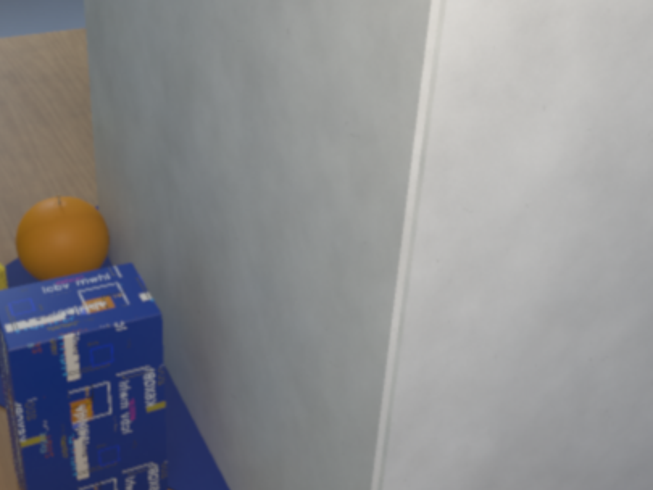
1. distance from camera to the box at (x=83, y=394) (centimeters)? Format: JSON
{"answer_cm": 53.8}
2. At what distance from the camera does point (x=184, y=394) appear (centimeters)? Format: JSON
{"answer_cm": 68.9}
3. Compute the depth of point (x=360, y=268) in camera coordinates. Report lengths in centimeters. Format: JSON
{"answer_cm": 38.1}
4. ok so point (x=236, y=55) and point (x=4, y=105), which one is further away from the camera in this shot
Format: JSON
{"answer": "point (x=4, y=105)"}
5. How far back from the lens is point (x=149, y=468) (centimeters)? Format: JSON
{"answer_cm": 59.5}
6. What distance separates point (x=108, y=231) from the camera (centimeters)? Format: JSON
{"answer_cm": 81.2}
